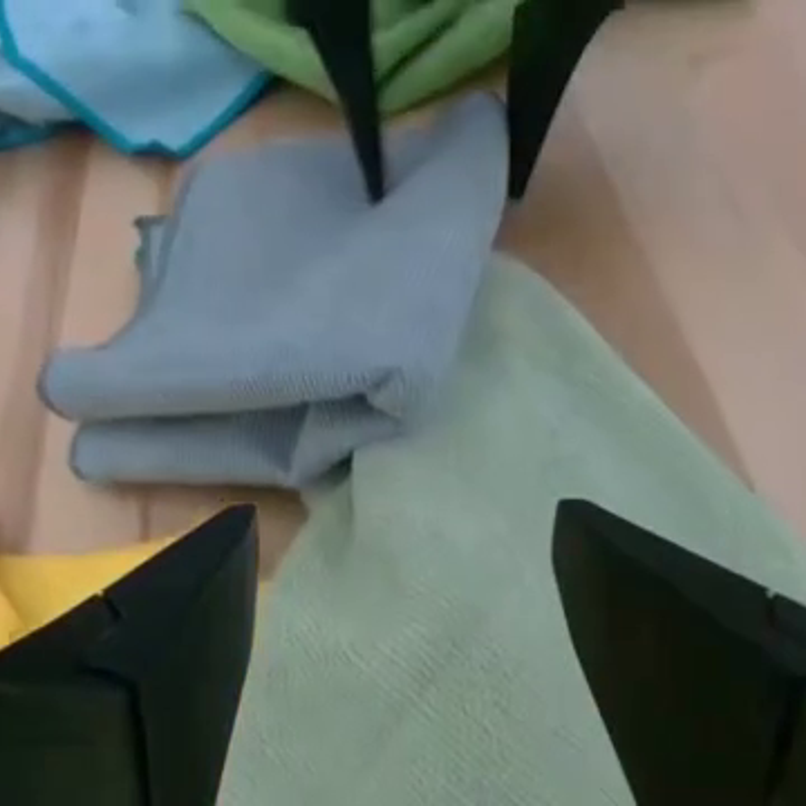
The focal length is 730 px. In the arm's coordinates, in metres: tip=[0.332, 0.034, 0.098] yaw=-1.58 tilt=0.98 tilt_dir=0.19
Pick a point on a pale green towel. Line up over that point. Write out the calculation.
Pale green towel: pixel (417, 704)
Going straight down, the gripper lands at: (464, 654)
Offset right in the picture ≈ -0.012 m
Offset up in the picture ≈ -0.010 m
Picture right, in the arm's axes = (cos(yaw), sin(yaw)) = (cos(-1.58), sin(-1.58)) = (-0.009, -1.000)
Picture up, in the arm's axes = (-sin(yaw), cos(yaw)) = (1.000, -0.009)
Move = offset right × picture right + offset up × picture up = -0.012 × (-0.009, -1.000) + (-0.010) × (1.000, -0.009) = (-0.010, 0.012) m
Goal = tip + move = (0.332, 0.034) + (-0.010, 0.012) = (0.322, 0.046) m
Length of the move = √((-0.010)² + 0.012²) = 0.016 m
Lined up before the move (within 0.02 m)? 0.016 < 0.02, so yes
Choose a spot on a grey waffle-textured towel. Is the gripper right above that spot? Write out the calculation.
Grey waffle-textured towel: pixel (274, 366)
Going straight down, the gripper lands at: (464, 654)
Offset right in the picture ≈ -0.047 m
Offset up in the picture ≈ 0.084 m
Picture right, in the arm's axes = (cos(yaw), sin(yaw)) = (cos(-1.58), sin(-1.58)) = (-0.009, -1.000)
Picture up, in the arm's axes = (-sin(yaw), cos(yaw)) = (1.000, -0.009)
Move = offset right × picture right + offset up × picture up = -0.047 × (-0.009, -1.000) + 0.084 × (1.000, -0.009) = (0.084, 0.046) m
Goal = tip + move = (0.332, 0.034) + (0.084, 0.046) = (0.416, 0.080) m
Length of the move = √(0.084² + 0.046²) = 0.096 m
Lined up (within 0.02 m)? 0.096 ≥ 0.02, so no
